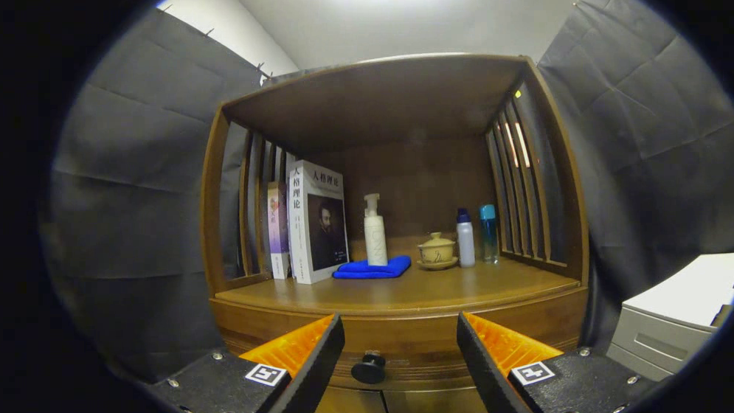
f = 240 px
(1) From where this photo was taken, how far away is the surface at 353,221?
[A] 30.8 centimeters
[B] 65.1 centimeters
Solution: B
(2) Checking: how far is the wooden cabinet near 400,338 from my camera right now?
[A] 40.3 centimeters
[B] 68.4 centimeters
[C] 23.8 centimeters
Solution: C
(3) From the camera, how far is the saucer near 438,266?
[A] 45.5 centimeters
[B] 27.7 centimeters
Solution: A
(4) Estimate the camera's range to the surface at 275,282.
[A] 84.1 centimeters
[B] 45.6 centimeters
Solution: B
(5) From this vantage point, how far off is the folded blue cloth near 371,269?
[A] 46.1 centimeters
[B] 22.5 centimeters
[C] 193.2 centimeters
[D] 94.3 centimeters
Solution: A
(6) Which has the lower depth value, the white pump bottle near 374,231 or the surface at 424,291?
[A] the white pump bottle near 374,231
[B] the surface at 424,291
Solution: B
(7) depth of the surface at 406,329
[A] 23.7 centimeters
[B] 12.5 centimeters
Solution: A
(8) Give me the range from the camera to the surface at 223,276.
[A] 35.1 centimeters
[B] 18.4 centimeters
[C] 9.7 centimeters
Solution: A
